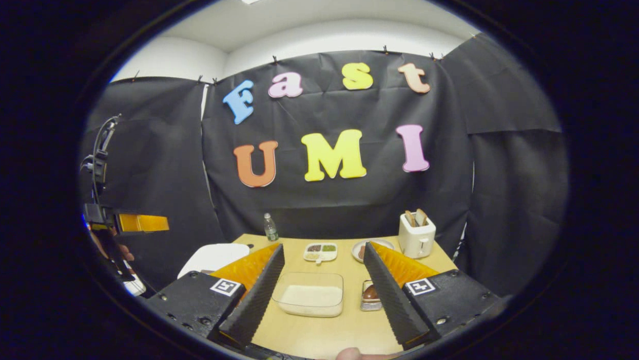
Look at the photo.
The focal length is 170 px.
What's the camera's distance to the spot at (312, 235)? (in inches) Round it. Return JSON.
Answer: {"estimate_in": 39}
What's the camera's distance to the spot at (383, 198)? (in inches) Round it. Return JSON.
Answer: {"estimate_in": 36}
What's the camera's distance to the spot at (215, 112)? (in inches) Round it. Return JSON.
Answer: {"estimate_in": 38}
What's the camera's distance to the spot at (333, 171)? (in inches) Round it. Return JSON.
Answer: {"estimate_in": 38}
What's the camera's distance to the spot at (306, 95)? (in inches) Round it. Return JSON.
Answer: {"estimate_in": 37}
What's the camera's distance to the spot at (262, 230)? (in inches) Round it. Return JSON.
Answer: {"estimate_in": 41}
